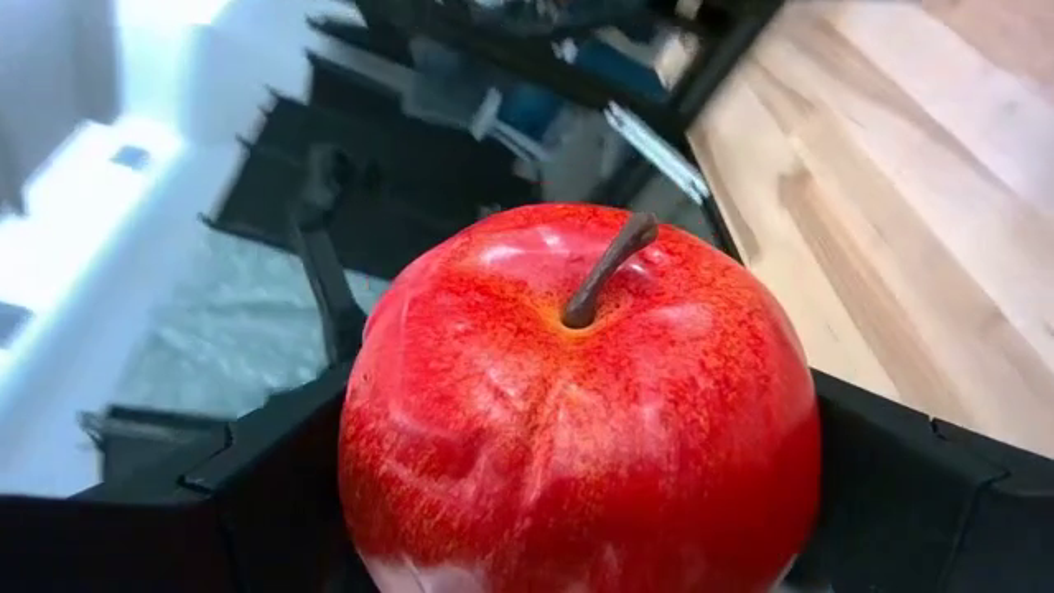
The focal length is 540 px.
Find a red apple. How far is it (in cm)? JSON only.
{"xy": [583, 460], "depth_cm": 6.6}
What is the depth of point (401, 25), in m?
0.57
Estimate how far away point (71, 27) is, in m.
2.56
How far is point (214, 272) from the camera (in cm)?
229.2
